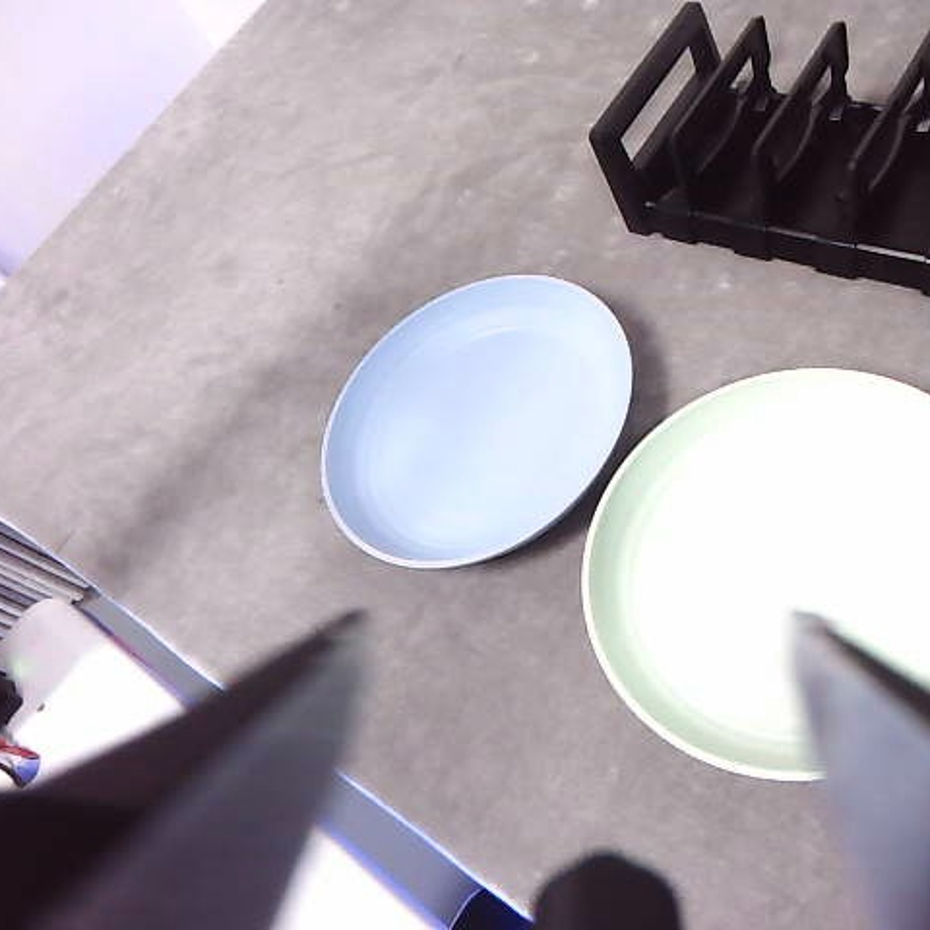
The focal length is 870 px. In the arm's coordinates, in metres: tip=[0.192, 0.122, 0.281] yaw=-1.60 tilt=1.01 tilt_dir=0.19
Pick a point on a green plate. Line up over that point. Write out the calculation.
Green plate: at (810, 562)
Spot straight below the gripper: (806, 902)
Offset right in the picture ~ 0.022 m
Offset up in the picture ~ 0.143 m
Picture right, in the arm's axes = (cos(yaw), sin(yaw)) = (cos(-1.60), sin(-1.60)) = (-0.029, -1.000)
Picture up, in the arm's axes = (-sin(yaw), cos(yaw)) = (1.000, -0.029)
Move = offset right * picture right + offset up * picture up = 0.022 * (-0.029, -1.000) + 0.143 * (1.000, -0.029) = (0.142, -0.026) m
Target = tip + move = (0.192, 0.122) + (0.142, -0.026) = (0.334, 0.096) m
Distance to move = sqrt(0.142**2 + (-0.026)**2) = 0.144 m
Lined up to begin with (within 0.02 m)? 0.144 >= 0.02, so no
